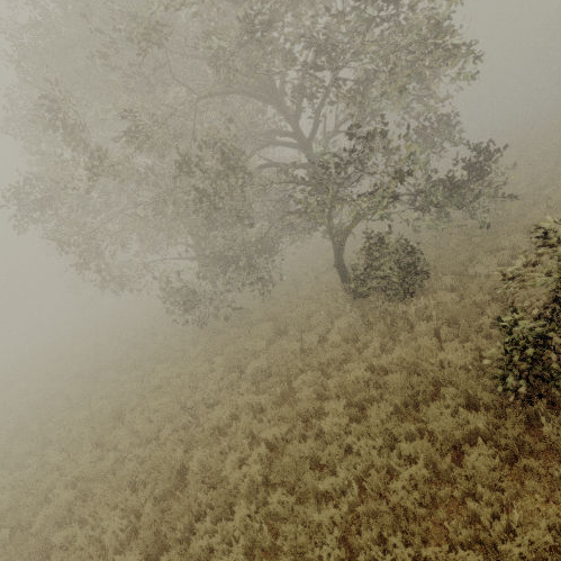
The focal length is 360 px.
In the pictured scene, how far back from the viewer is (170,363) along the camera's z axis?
15221 millimetres

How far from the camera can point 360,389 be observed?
820 centimetres

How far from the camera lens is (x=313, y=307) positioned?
14.3m

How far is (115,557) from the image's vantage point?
627 cm

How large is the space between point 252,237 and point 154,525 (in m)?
11.8

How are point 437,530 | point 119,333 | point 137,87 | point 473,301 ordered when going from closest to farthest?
point 437,530 < point 473,301 < point 137,87 < point 119,333

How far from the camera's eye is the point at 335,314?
12.9 metres

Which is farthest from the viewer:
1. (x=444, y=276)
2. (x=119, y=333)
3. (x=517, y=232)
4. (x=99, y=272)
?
(x=119, y=333)

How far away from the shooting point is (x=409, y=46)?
907 centimetres

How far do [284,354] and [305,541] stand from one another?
6.18m

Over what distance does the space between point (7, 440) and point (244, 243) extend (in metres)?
13.8

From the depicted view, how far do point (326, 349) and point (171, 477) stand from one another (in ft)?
16.9

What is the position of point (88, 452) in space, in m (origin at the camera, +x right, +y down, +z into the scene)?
(-5.76, 5.15, 10.30)

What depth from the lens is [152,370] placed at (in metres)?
15.2

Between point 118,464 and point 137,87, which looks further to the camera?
point 137,87

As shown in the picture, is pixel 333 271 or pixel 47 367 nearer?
pixel 333 271

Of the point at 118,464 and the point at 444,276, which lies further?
the point at 444,276

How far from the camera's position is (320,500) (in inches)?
244

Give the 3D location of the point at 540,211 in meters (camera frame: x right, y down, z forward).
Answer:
(9.92, -2.60, 14.45)

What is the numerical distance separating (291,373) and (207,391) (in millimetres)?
2954

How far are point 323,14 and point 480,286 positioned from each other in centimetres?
824

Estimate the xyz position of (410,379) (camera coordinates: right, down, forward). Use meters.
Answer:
(2.68, 2.06, 7.55)

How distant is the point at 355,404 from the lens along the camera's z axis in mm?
7955
